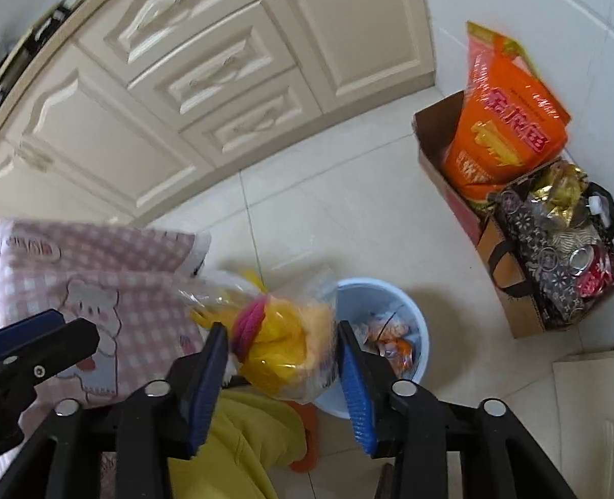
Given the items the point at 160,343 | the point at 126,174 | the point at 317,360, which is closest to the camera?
the point at 317,360

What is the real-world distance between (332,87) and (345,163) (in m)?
0.239

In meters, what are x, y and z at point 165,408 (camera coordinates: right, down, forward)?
(-0.036, 0.042, 0.069)

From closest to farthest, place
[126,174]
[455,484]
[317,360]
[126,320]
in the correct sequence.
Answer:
[317,360]
[126,320]
[455,484]
[126,174]

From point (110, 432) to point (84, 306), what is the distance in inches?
10.16

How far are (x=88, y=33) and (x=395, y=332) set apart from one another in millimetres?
996

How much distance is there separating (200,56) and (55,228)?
0.560 meters

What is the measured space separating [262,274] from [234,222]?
22.3 centimetres

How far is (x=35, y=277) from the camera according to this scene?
0.219 m

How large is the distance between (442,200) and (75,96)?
1.033 metres

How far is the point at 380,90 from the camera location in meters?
0.891

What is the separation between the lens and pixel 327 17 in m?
0.627

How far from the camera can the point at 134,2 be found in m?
0.445

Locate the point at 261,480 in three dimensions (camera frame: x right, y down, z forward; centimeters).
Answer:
(-5.4, 31.0, 33.5)

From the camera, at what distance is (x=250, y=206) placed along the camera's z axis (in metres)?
1.021

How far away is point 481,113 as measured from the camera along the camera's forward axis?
0.537 meters

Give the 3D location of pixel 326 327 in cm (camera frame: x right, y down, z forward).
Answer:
(0.7, 2.6, 10.4)

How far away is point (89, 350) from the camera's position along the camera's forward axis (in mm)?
114

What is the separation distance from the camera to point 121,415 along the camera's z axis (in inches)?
2.40

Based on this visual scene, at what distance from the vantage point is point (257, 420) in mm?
435

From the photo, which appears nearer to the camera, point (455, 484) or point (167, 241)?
point (167, 241)

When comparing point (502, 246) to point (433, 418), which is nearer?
point (433, 418)

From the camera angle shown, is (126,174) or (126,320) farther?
(126,174)
